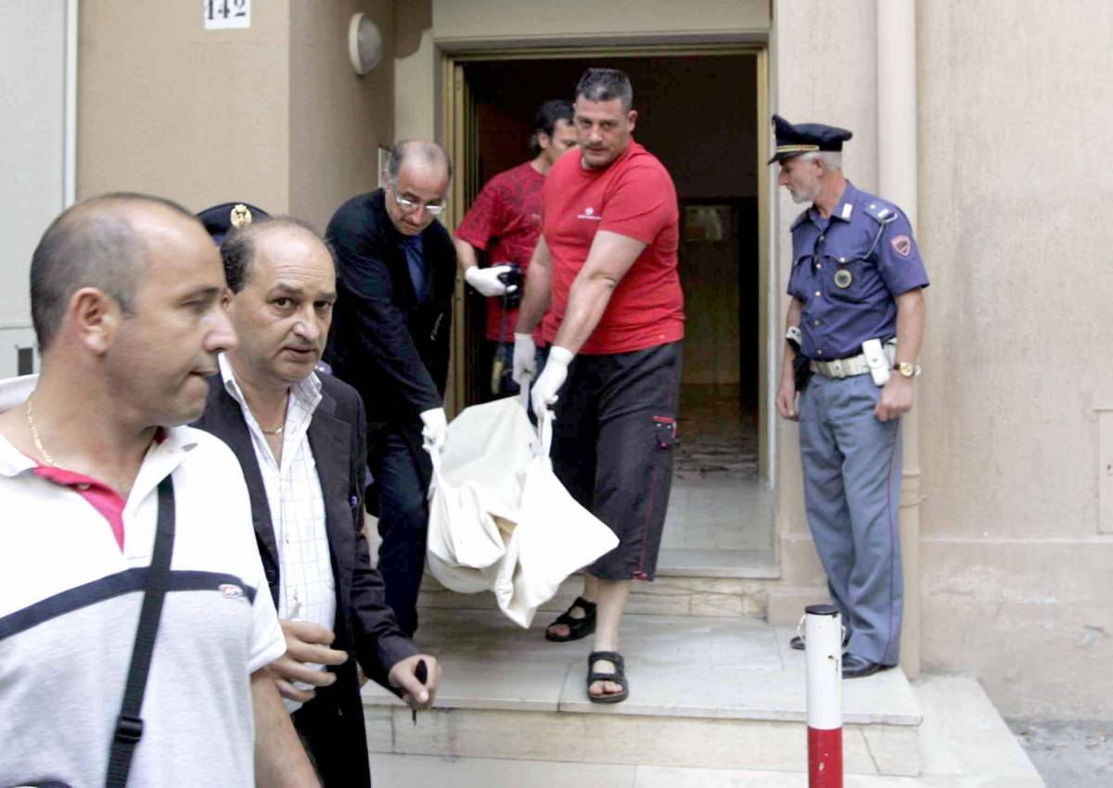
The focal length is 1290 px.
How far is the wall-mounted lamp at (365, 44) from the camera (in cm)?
575.8
